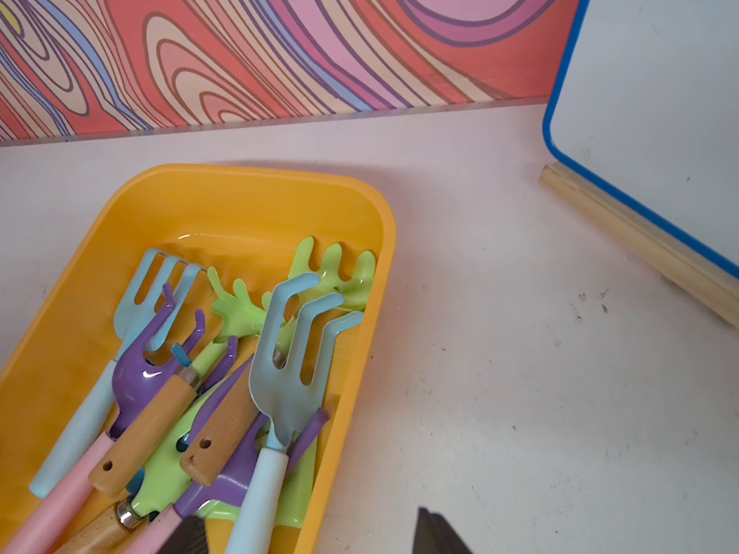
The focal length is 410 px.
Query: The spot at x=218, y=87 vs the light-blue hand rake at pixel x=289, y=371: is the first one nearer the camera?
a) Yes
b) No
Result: b
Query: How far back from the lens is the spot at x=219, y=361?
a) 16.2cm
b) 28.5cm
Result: b
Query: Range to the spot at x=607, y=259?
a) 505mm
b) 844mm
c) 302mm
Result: c
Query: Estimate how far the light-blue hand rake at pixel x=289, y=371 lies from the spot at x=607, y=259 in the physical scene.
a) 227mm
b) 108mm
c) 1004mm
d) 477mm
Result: a
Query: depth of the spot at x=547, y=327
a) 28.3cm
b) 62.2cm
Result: a
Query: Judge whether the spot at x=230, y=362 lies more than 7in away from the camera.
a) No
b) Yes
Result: b
